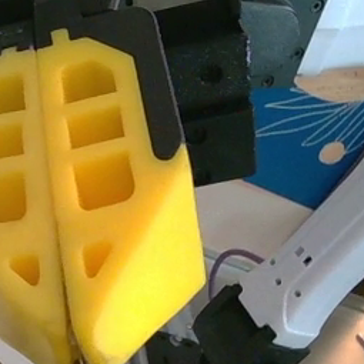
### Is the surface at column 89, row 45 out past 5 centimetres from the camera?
Yes.

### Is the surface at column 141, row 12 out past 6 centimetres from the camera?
Yes.

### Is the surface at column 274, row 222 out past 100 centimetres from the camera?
No.

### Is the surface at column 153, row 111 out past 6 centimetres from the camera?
Yes.

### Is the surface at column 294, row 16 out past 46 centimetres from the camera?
No.

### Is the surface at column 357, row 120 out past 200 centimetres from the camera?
No.

